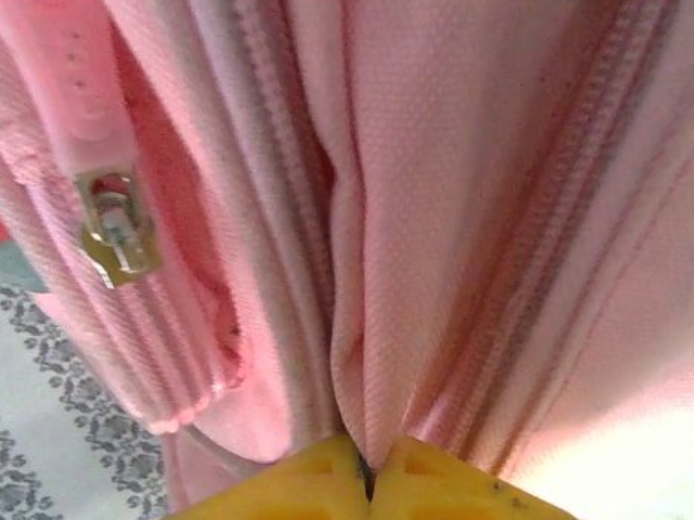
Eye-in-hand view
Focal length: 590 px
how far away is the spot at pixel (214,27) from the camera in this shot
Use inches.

2.9 inches

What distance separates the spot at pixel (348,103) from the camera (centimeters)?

7.9 centimeters

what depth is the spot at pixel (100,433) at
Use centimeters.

75.4 centimeters

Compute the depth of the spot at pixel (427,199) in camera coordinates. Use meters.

0.082 meters

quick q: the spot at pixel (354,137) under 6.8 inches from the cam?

Yes

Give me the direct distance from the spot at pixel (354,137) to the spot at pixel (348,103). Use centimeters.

0.5 centimeters

